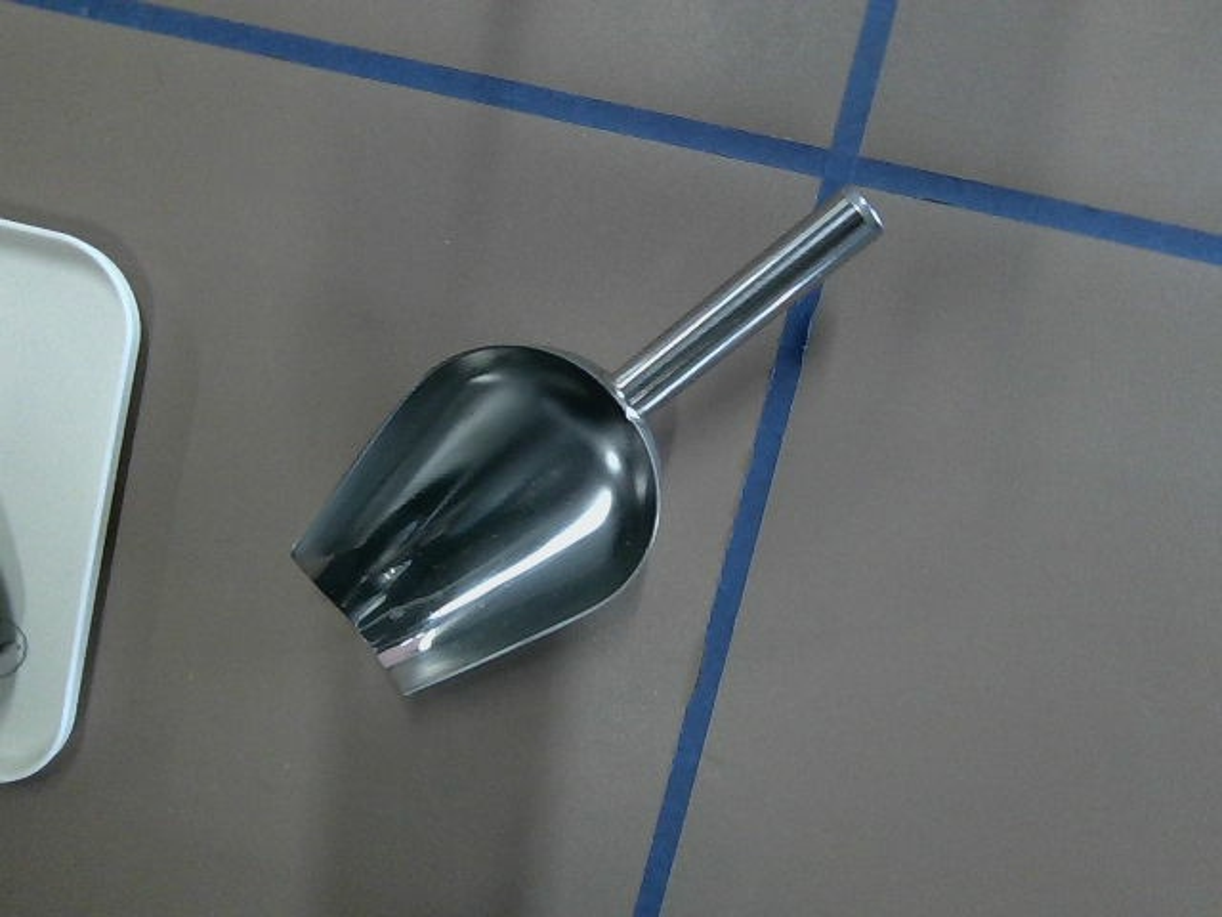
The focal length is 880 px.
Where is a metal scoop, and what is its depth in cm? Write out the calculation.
Position in the image: (489, 507)
Endpoints: (352, 622), (870, 202)
Size in the image = sqrt((870 - 352)**2 + (622 - 202)**2) = 667 px
True size ~ 23.2 cm
Distance from the camera = focal length * true size / size in the image = 880 * 23.2 / 667 = 30.6 cm
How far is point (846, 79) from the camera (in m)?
0.308
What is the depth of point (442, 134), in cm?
32.3
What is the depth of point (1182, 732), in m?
0.322
